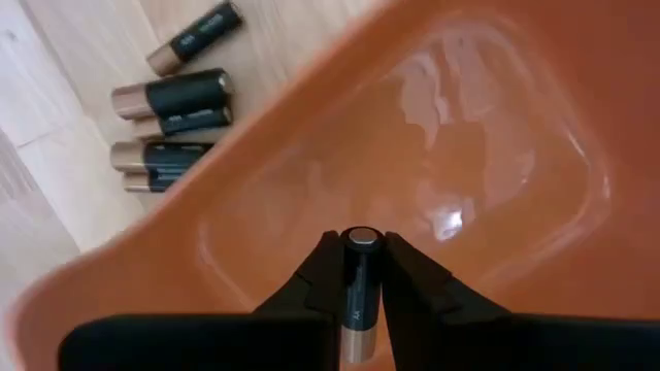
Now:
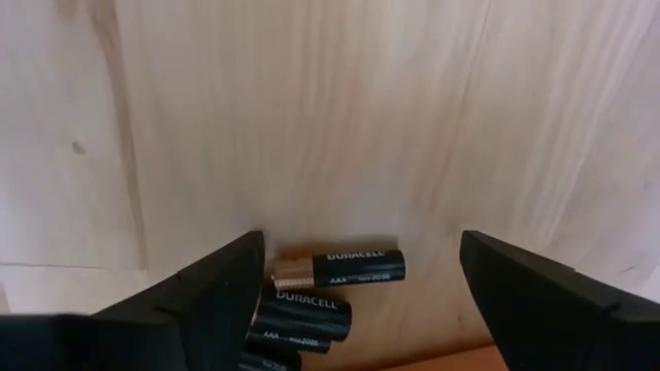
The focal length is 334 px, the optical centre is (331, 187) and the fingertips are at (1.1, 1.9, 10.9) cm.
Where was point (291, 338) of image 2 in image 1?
[190, 115]
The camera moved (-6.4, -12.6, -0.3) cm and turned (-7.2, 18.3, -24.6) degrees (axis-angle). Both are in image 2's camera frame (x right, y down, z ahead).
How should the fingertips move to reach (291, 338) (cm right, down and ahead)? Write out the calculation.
Same point in image 1: (190, 115)
Lens distortion: small
Corrected for the turn = (190, 115) rotated by (7.2, -18.3, 24.6) degrees = (100, -43)
Parallax in y = -43 − 338 = -381 px
Pixels from centre = -43 − 187 = -230 px
Depth = (focal length × move down − pixels from centre × move ahead) ÷ parallax = (334 × (-12.6) − (-230) × (-0.3)) ÷ (-381) = (-4208.4 − 69) ÷ (-381) = -4277.4 ÷ (-381) = 11.2 cm
Right of the camera = (x − centre x) × depth ÷ focal length = (291 − 331) × 11.2 ÷ 334 = -1.3 cm
Down from the camera = (y − centre y) × depth ÷ focal length = (338 − 187) × 11.2 ÷ 334 = 5.1 cm
Offset = (right, down, depth) − fingertips = (-1.3, 5.1, 11.2) − (1.1, 1.9, 10.9) = (-2.4, 3.2, 0.3) cm
Between the fingers? no
